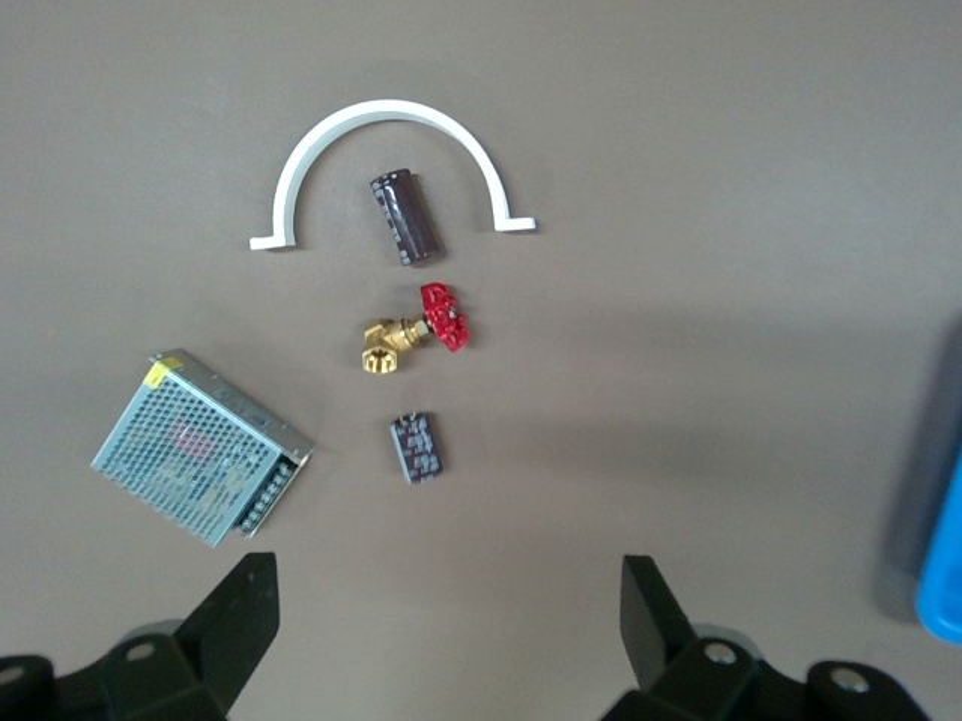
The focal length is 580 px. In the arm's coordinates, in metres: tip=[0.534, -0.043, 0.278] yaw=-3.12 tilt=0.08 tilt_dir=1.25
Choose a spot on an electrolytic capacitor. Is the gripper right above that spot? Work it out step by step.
Electrolytic capacitor: at (405, 218)
Spot straight below the gripper: (482, 387)
Offset right in the picture ≈ -0.048 m
Offset up in the picture ≈ 0.124 m
Picture right, in the arm's axes = (cos(yaw), sin(yaw)) = (cos(-3.12), sin(-3.12)) = (-1.000, -0.022)
Picture up, in the arm's axes = (-sin(yaw), cos(yaw)) = (0.022, -1.000)
Move = offset right × picture right + offset up × picture up = -0.048 × (-1.000, -0.022) + 0.124 × (0.022, -1.000) = (0.051, -0.123) m
Goal = tip + move = (0.534, -0.043) + (0.051, -0.123) = (0.585, -0.166) m
Length of the move = √(0.051² + (-0.123)²) = 0.133 m
Lined up (within 0.02 m)? 0.133 ≥ 0.02, so no
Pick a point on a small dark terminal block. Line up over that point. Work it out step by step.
Small dark terminal block: at (417, 446)
Spot straight below the gripper: (482, 387)
Offset right in the picture ≈ -0.048 m
Offset up in the picture ≈ -0.039 m
Picture right, in the arm's axes = (cos(yaw), sin(yaw)) = (cos(-3.12), sin(-3.12)) = (-1.000, -0.022)
Picture up, in the arm's axes = (-sin(yaw), cos(yaw)) = (0.022, -1.000)
Move = offset right × picture right + offset up × picture up = -0.048 × (-1.000, -0.022) + (-0.039) × (0.022, -1.000) = (0.047, 0.040) m
Goal = tip + move = (0.534, -0.043) + (0.047, 0.040) = (0.581, -0.003) m
Length of the move = √(0.047² + 0.040²) = 0.062 m
Already lined up (within 0.02 m)? 0.062 ≥ 0.02, so no
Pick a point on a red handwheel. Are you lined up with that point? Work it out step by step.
Red handwheel: at (445, 317)
Spot straight below the gripper: (482, 387)
Offset right in the picture ≈ -0.022 m
Offset up in the picture ≈ 0.057 m
Picture right, in the arm's axes = (cos(yaw), sin(yaw)) = (cos(-3.12), sin(-3.12)) = (-1.000, -0.022)
Picture up, in the arm's axes = (-sin(yaw), cos(yaw)) = (0.022, -1.000)
Move = offset right × picture right + offset up × picture up = -0.022 × (-1.000, -0.022) + 0.057 × (0.022, -1.000) = (0.023, -0.057) m
Goal = tip + move = (0.534, -0.043) + (0.023, -0.057) = (0.557, -0.100) m
Length of the move = √(0.023² + (-0.057)²) = 0.061 m
Lined up (within 0.02 m)? 0.061 ≥ 0.02, so no
